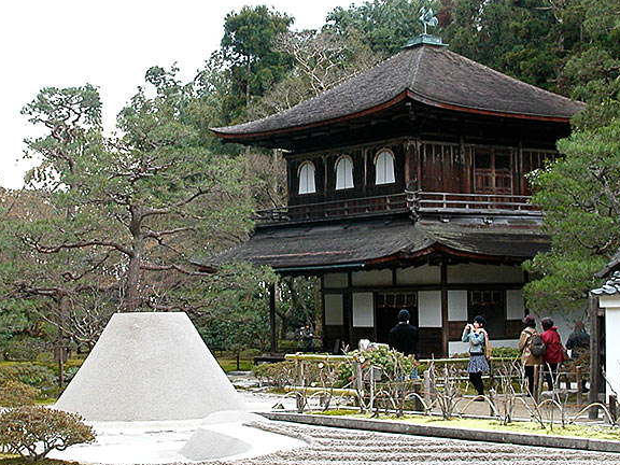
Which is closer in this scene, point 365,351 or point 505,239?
point 365,351

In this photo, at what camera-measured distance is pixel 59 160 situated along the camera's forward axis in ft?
126

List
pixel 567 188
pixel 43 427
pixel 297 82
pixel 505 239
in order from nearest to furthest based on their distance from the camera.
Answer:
pixel 43 427
pixel 567 188
pixel 505 239
pixel 297 82

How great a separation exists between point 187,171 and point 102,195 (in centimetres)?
212

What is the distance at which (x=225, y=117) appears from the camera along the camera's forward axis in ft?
159

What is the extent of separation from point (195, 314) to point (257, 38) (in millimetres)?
26025

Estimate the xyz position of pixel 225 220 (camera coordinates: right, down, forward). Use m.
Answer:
(-2.08, -0.31, 25.61)

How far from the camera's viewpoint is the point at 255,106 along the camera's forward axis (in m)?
45.3

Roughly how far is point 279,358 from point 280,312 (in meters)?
8.18

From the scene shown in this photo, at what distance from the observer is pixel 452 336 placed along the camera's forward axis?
2601cm

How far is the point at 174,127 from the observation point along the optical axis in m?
24.8

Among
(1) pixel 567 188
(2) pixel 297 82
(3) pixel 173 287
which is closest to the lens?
(1) pixel 567 188

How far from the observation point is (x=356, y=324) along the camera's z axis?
92.1 ft

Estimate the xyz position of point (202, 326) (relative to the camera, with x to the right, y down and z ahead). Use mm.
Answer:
(-3453, 3036, 33478)

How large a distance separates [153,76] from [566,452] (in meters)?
54.1

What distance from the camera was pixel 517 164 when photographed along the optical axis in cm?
2889

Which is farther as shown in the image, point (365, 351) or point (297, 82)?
point (297, 82)

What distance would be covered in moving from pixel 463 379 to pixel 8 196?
977 inches

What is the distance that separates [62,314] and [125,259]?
413 cm

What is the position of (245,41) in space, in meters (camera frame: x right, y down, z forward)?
(-3.13, -9.34, 50.88)

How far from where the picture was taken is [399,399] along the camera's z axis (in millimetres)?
14190

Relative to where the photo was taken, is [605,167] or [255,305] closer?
[605,167]

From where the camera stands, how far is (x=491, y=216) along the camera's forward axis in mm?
27642
